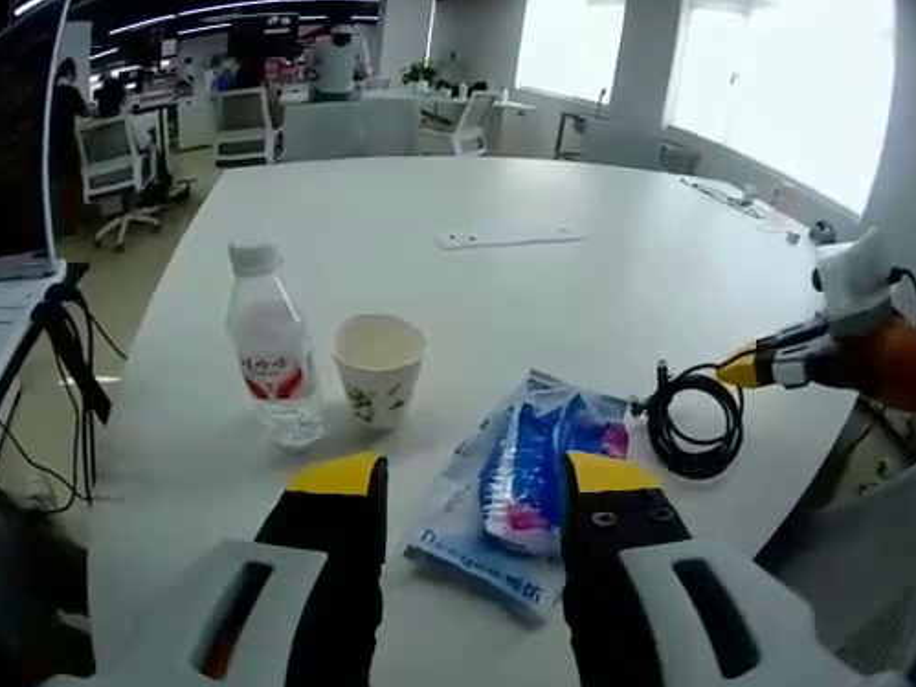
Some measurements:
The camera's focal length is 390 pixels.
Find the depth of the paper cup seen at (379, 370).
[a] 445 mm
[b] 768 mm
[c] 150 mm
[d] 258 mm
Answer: [d] 258 mm
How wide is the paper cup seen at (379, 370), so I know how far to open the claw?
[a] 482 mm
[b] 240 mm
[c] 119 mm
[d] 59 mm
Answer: [d] 59 mm
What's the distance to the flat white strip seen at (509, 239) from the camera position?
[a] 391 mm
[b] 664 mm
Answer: [b] 664 mm
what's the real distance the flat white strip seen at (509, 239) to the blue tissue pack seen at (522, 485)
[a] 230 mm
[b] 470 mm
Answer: [b] 470 mm
